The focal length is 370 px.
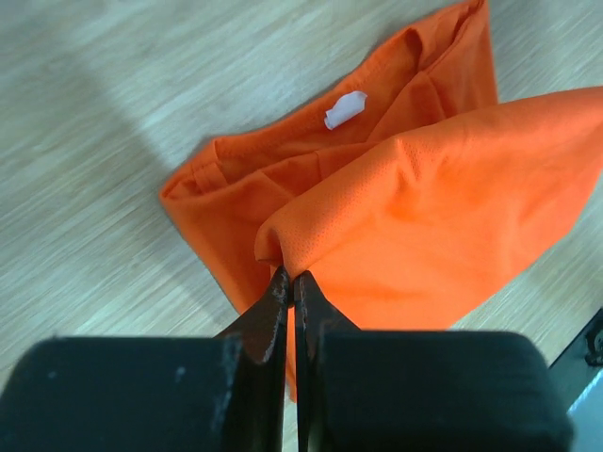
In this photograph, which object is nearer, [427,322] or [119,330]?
[119,330]

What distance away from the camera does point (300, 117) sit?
0.212 m

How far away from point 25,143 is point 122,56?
2.25 inches

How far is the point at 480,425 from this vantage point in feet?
0.096

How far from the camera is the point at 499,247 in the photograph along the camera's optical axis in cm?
23.9

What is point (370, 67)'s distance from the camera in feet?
0.738

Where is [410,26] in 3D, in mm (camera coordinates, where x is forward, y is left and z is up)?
(225, -66, 124)

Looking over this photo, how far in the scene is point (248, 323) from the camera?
8.7 cm

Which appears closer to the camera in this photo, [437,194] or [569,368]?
[437,194]

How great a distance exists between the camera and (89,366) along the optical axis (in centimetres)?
3.2

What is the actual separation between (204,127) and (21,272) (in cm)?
11.2

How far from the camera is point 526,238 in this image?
24.8 cm

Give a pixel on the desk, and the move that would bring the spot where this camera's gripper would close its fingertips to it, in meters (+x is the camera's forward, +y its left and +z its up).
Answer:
[85,113], offset (0.017, 0.095, 0.070)

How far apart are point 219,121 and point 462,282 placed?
0.179m

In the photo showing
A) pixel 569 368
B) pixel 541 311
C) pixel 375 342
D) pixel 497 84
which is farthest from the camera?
pixel 569 368

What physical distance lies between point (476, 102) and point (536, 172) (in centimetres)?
7.2

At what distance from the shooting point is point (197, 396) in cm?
3.0

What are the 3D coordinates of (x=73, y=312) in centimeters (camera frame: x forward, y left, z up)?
(18.7, 11.7, -4.3)
